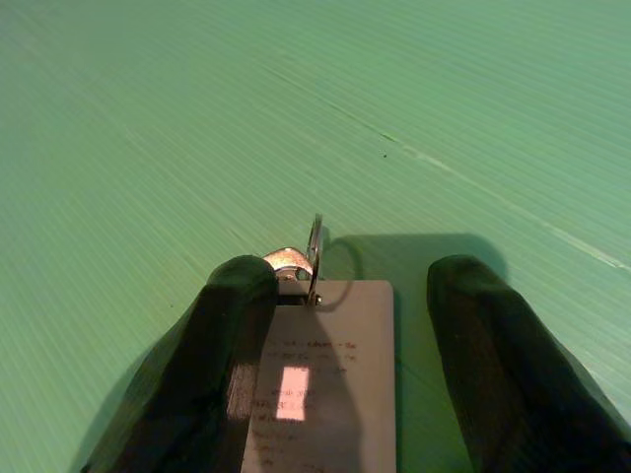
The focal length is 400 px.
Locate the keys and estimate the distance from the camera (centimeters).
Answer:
(314, 336), 9.9 centimeters

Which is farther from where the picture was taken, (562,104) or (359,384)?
(562,104)

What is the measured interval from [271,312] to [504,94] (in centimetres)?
9.6

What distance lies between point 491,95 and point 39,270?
0.165m

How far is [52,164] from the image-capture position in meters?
0.164

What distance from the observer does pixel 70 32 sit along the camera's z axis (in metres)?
0.192

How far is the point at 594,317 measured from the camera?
0.096 metres

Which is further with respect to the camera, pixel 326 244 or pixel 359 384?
pixel 326 244

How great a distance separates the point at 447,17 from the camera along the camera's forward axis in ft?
0.448

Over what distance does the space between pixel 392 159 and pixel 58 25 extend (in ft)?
0.609

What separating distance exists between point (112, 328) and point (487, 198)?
122 millimetres

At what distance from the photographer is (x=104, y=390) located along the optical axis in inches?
4.79

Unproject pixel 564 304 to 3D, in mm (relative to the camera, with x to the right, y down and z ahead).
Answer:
(60, 17, 98)

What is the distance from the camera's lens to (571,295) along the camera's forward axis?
9.9 centimetres

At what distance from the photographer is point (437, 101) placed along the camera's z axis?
127 mm

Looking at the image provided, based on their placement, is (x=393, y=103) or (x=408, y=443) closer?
(x=408, y=443)

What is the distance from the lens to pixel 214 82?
0.504 ft

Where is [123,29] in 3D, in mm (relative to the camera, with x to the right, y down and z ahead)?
(-87, -92, 179)
